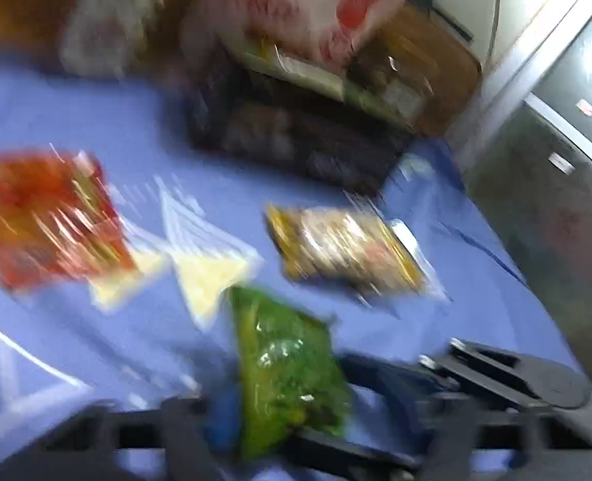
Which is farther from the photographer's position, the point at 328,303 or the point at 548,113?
the point at 548,113

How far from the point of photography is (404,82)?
18.03 inches

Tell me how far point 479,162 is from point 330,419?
2.205 ft

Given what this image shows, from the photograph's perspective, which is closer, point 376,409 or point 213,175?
point 376,409

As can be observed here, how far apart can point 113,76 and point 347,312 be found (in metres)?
0.313

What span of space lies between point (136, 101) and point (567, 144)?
2.130ft

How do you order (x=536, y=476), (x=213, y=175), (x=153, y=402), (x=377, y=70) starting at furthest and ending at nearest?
(x=377, y=70), (x=213, y=175), (x=153, y=402), (x=536, y=476)

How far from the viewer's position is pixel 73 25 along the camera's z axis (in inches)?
10.44

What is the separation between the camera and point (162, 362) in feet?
0.461

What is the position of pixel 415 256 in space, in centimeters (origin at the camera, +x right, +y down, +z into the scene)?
(10.3, 1.2, 32.3)

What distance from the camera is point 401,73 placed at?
1.483 ft

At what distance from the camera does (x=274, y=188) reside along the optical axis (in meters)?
0.303

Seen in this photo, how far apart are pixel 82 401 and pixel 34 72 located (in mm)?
312

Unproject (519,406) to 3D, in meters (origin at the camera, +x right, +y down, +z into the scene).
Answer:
(0.101, 0.073, 0.141)

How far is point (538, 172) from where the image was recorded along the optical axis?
0.582 metres

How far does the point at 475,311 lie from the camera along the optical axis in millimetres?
323

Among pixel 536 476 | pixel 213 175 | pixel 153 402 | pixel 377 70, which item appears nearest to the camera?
pixel 536 476

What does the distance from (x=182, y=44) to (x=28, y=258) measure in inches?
13.19

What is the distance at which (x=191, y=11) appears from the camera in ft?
1.181

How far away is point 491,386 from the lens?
0.503ft

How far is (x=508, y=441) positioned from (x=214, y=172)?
0.251 m

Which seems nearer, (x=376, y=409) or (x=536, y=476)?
(x=536, y=476)

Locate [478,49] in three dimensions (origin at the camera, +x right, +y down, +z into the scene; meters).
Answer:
(0.324, -0.362, 0.592)
